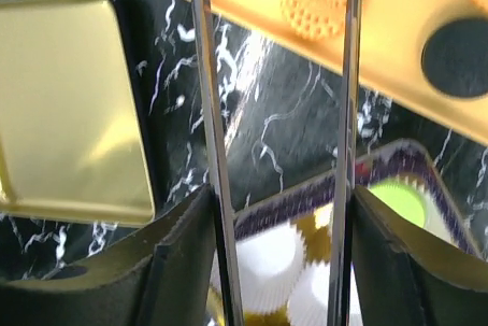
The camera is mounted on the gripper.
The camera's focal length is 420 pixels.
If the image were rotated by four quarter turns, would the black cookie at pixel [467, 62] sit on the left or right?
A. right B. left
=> A.
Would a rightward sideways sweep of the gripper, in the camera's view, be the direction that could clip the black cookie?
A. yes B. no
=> A.
